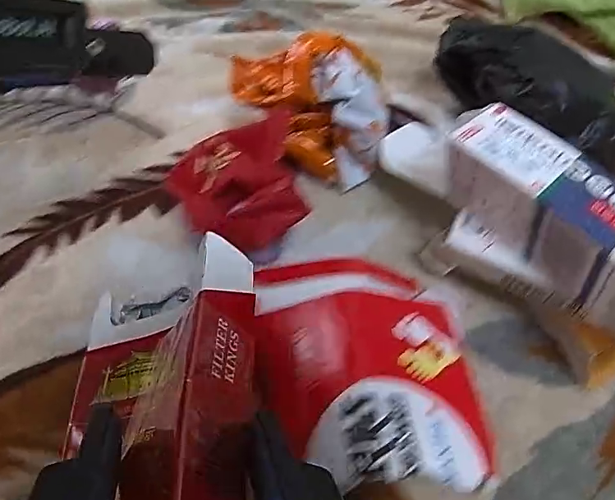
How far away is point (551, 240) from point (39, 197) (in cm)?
22.0

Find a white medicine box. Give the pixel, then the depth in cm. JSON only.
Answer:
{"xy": [592, 231], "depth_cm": 13.8}

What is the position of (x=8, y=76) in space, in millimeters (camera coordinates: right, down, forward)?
(-69, -44, 101)

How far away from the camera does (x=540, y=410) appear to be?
0.17 metres

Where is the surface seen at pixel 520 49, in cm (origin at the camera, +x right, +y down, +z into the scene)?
(11.4, -10.1, 22.8)

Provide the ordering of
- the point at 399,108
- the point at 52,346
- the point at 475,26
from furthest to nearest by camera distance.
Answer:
the point at 399,108 > the point at 475,26 > the point at 52,346

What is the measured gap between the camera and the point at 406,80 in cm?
30.4

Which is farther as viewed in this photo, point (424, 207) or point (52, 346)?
point (424, 207)

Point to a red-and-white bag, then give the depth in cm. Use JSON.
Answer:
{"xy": [370, 371], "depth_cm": 14.2}

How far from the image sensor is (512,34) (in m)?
0.23

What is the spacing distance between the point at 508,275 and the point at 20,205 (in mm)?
216

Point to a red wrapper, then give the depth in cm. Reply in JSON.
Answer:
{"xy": [239, 182], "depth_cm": 17.7}

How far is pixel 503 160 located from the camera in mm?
159

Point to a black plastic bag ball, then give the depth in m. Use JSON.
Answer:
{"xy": [534, 84], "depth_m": 0.219}

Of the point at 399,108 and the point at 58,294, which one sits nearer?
the point at 58,294

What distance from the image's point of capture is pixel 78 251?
197 mm

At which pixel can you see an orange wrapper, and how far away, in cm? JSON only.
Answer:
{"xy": [296, 84], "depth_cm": 21.7}

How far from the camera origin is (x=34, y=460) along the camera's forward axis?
0.14 meters

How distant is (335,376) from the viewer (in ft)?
0.46

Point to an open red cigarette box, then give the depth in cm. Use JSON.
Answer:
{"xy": [190, 420], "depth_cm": 10.5}

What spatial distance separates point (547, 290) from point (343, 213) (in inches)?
3.79

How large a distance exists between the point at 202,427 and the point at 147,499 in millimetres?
21

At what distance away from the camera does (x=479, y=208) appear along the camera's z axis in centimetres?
17.7
